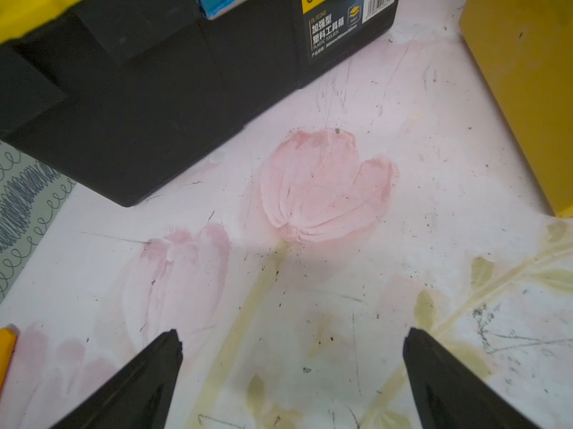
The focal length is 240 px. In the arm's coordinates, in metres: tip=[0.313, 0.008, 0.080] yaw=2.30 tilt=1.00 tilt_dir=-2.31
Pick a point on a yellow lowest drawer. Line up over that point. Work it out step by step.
Yellow lowest drawer: pixel (561, 67)
Spot straight below the gripper: (310, 349)
Offset right in the picture ≈ 0.165 m
Offset up in the picture ≈ 0.137 m
Picture right, in the arm's axes = (cos(yaw), sin(yaw)) = (cos(2.30), sin(2.30)) = (-0.666, 0.746)
Picture up, in the arm's axes = (-sin(yaw), cos(yaw)) = (-0.746, -0.666)
Move = offset right × picture right + offset up × picture up = 0.165 × (-0.666, 0.746) + 0.137 × (-0.746, -0.666) = (-0.212, 0.032) m
Target = tip + move = (0.313, 0.008) + (-0.212, 0.032) = (0.101, 0.040) m
Length of the move = √((-0.212)² + 0.032²) = 0.214 m
Lined up before the move (within 0.02 m)? 0.214 ≥ 0.02, so no
